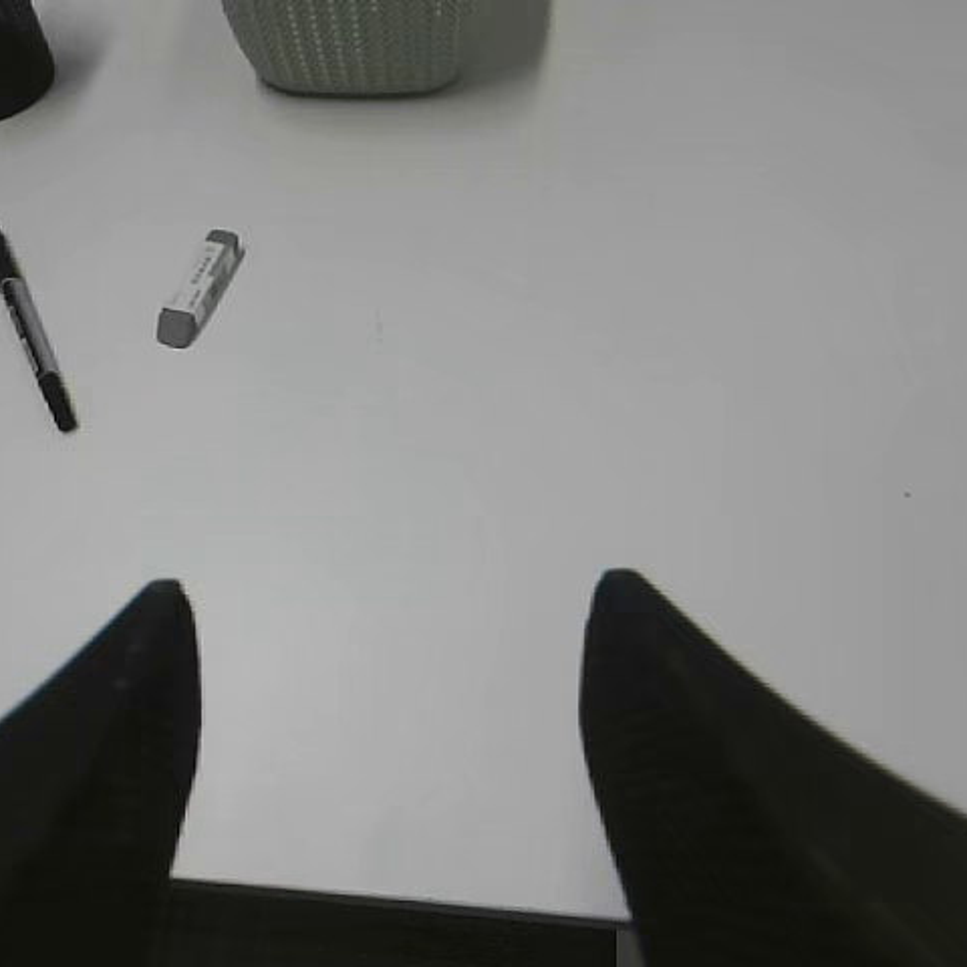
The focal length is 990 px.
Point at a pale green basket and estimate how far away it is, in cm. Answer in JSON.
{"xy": [351, 49], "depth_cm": 49.5}
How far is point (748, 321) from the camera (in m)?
0.425
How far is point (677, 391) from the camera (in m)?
0.408
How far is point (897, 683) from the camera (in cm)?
33.3
